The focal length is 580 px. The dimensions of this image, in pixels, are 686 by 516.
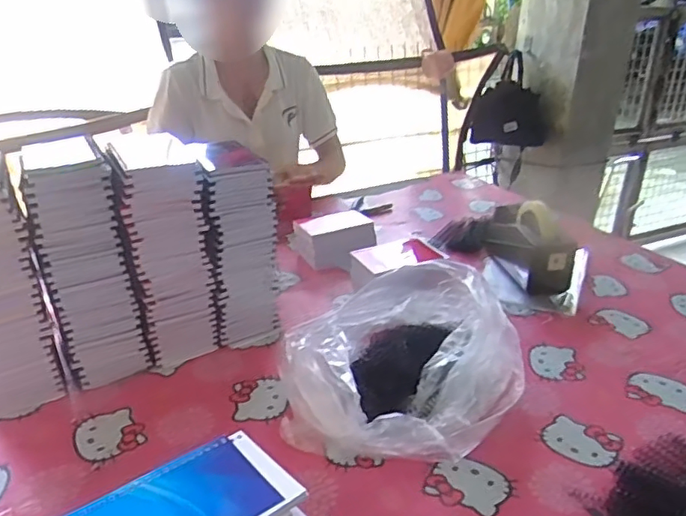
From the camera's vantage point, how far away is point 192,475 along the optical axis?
397mm

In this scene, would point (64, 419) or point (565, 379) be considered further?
point (565, 379)

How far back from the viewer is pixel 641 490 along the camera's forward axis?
1.902 feet

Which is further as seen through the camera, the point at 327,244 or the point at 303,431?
the point at 327,244

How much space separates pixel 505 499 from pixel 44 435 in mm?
522

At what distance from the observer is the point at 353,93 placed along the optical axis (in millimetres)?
2082

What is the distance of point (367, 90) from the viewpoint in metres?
2.074

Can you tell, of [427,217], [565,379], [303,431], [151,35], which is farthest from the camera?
[151,35]

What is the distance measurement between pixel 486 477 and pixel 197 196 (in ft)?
1.494

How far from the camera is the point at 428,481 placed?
614mm

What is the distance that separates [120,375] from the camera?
29.88 inches

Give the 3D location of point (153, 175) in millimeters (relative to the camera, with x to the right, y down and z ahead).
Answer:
(-217, -94, 663)

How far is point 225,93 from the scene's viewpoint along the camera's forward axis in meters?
1.341

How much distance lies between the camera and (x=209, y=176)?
2.384 feet

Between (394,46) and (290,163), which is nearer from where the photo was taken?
(290,163)

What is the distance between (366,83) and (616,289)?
131.0 centimetres

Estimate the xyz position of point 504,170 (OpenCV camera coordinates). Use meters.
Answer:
(0.661, -0.358, 2.364)

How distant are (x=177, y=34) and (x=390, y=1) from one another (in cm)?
83.5

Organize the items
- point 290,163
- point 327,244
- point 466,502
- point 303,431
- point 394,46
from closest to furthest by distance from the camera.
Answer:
point 466,502 → point 303,431 → point 327,244 → point 290,163 → point 394,46

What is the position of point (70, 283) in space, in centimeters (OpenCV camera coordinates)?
(-32.4, 3.1, 68.7)

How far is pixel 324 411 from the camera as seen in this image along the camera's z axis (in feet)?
2.037

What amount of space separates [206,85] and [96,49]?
52.8 cm

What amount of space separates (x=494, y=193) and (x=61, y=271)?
110.6 cm
